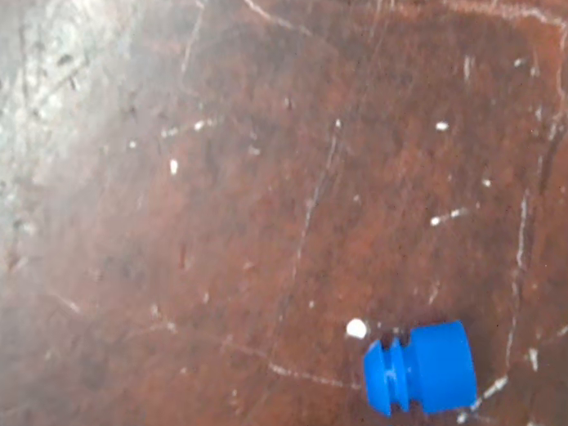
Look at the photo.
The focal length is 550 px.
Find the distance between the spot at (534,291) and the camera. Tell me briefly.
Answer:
About 11.6 cm.
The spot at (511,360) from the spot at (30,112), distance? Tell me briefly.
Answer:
Approximately 10.9 cm.
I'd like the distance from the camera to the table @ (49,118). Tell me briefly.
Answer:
About 11.7 cm.
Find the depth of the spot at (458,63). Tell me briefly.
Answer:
11.4 cm.
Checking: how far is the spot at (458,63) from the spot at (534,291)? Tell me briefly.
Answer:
It comes to 5.0 cm.
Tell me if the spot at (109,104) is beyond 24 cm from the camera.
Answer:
no
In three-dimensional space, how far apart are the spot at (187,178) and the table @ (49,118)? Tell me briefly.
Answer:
About 2.8 cm apart.
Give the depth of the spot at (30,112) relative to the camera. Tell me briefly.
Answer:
11.7 cm or so.
